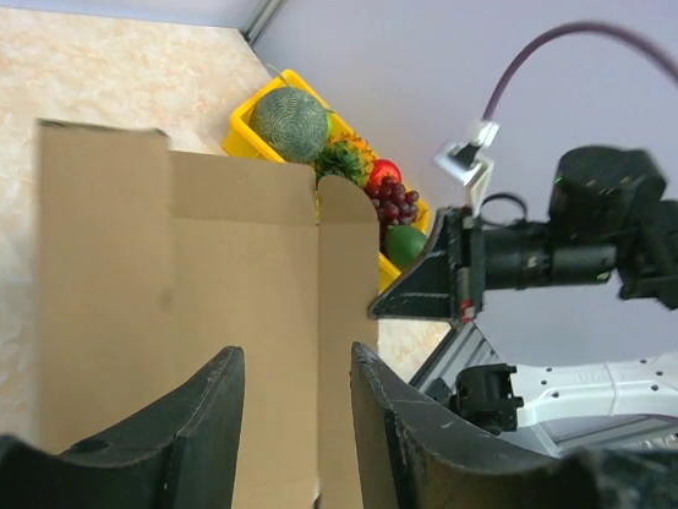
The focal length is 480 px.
I'm curious how wide the green melon near (288, 116) is. Round it.
Roughly 11 cm.
Tell me how far into the scene the box near (241, 143) sits, measured from the camera. Round it.
Looks like 69 cm.
What's the distance between the green melon near (288, 116) and the box near (241, 143)? Round it.
It's about 8 cm.
